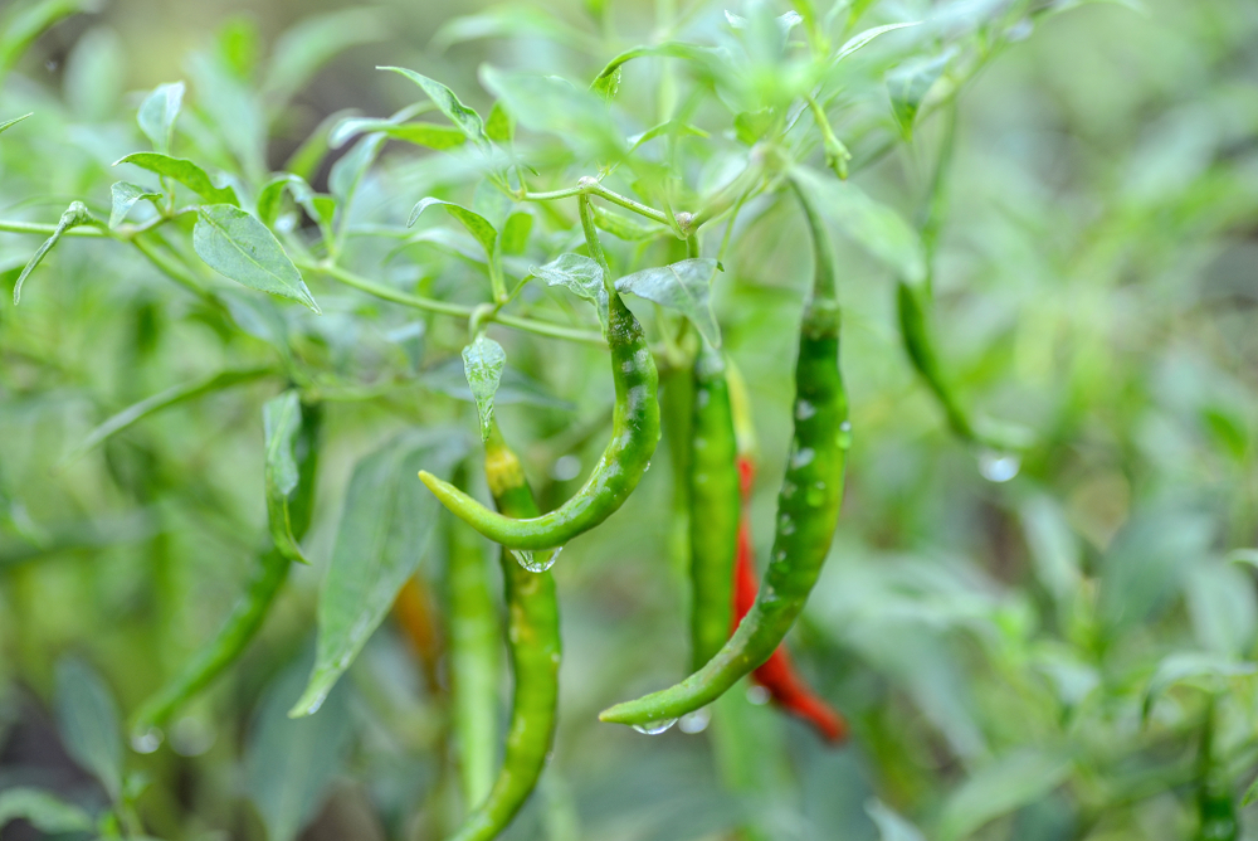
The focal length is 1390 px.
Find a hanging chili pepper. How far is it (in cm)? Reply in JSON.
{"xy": [795, 504], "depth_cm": 22.6}
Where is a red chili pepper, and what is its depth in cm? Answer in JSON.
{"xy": [779, 660], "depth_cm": 27.3}
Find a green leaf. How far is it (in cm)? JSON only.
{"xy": [376, 550], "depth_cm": 23.7}
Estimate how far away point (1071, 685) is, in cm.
28.5
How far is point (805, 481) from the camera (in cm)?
22.6
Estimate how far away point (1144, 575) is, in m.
0.33
